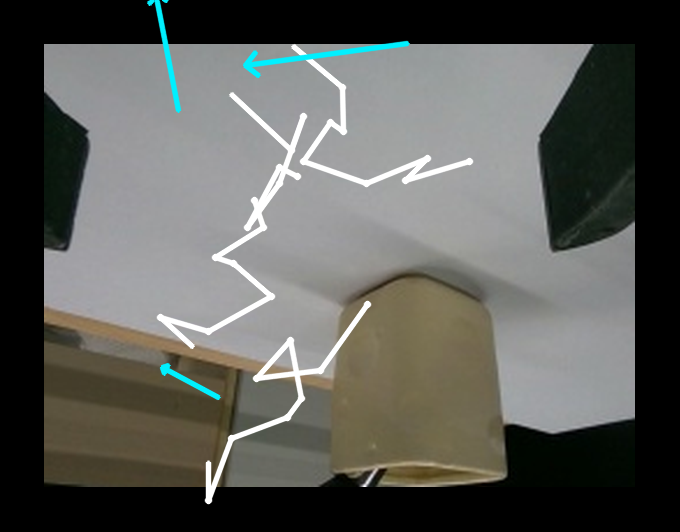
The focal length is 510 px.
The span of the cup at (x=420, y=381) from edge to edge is 9.8 centimeters.
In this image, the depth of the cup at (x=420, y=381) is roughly 26.3 centimeters.
